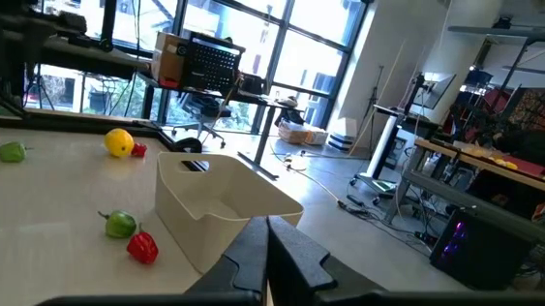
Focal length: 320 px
Is the red pepper at (x=141, y=246) sitting left or right of the fingertips?

left

How far is the fingertip position from the white basket at (x=210, y=199), in mm? No need to be exact.

425 mm

If we only count the gripper's forward direction, how far is the red pepper at (x=141, y=246) from the fingertips, in mm? No need to be exact.

199 mm

My camera shows the red pepper at (x=141, y=246); should I move up or down in this frame to point straight at it?

down

